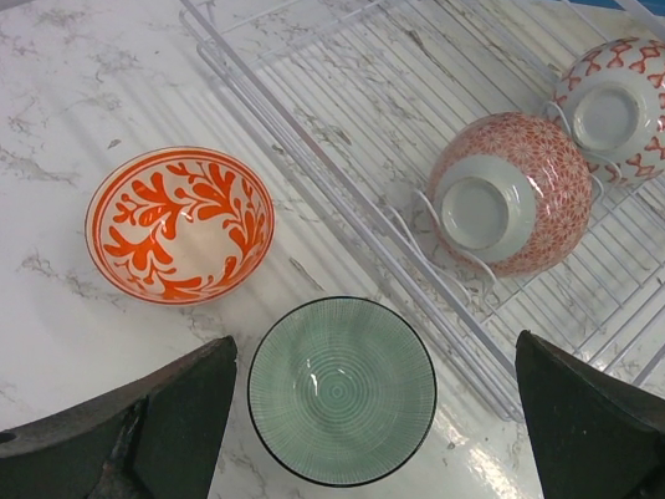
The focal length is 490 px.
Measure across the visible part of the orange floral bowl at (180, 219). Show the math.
Real size ≈ 11.4 cm
Opposite edges: (86, 225), (274, 225)
Apparent size = 274 - 86 = 188 px
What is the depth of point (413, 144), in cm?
44.0
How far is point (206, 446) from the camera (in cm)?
12.4
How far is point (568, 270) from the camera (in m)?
0.417
